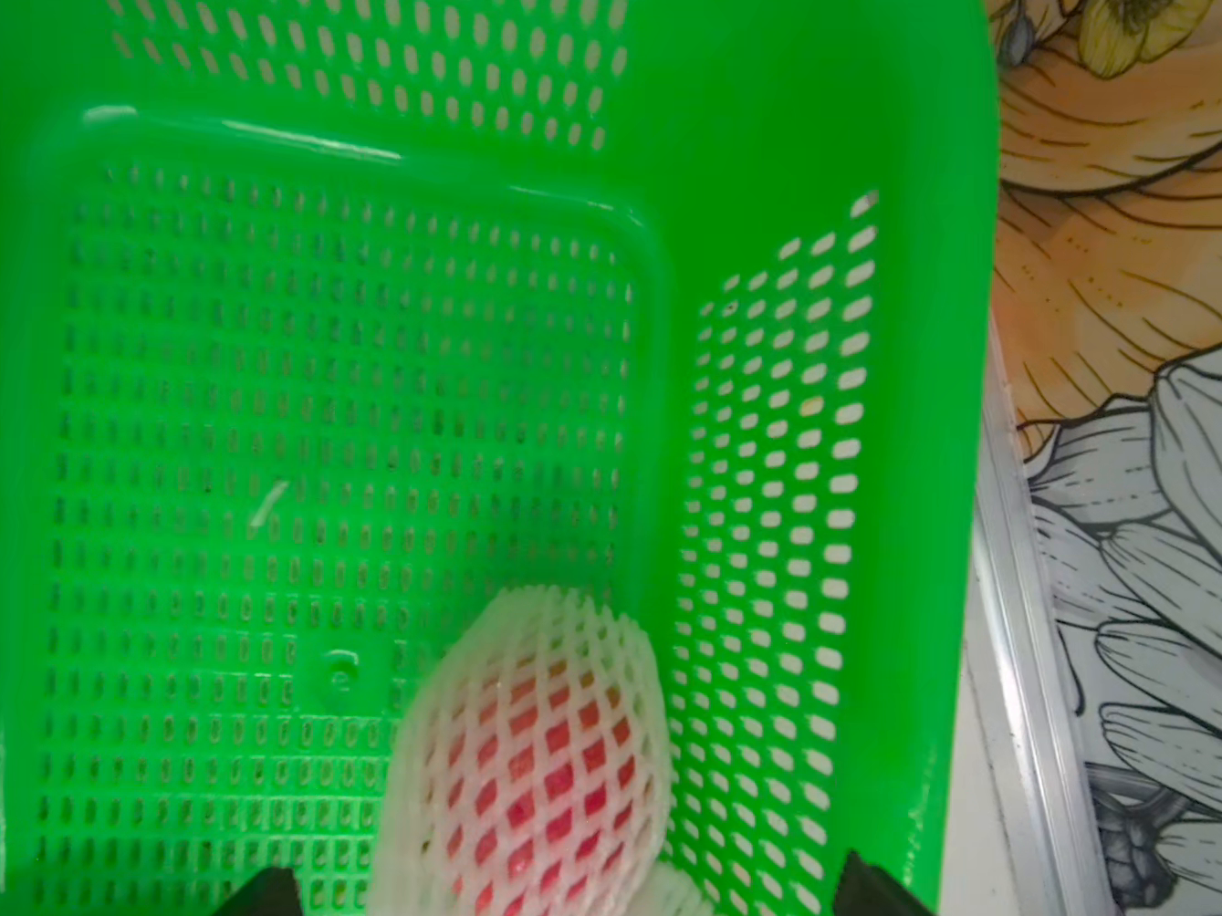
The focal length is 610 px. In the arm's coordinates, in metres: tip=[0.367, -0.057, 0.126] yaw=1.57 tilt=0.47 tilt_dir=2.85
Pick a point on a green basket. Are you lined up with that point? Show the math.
Green basket: pixel (255, 310)
Going straight down, the gripper lands at: (543, 769)
Offset right in the image ~ -0.085 m
Offset up in the image ~ 0.115 m
Image right, in the arm's axes = (cos(yaw), sin(yaw)) = (cos(1.57), sin(1.57)) = (0.001, 1.000)
Image up, in the arm's axes = (-sin(yaw), cos(yaw)) = (-1.000, 0.001)
Move = offset right * image right + offset up * image up = -0.085 * (0.001, 1.000) + 0.115 * (-1.000, 0.001) = (-0.115, -0.085) m
Target = tip + move = (0.367, -0.057) + (-0.115, -0.085) = (0.252, -0.142) m
Distance to move = sqrt((-0.115)**2 + (-0.085)**2) = 0.143 m
Lined up (within 0.02 m)? 0.143 >= 0.02, so no
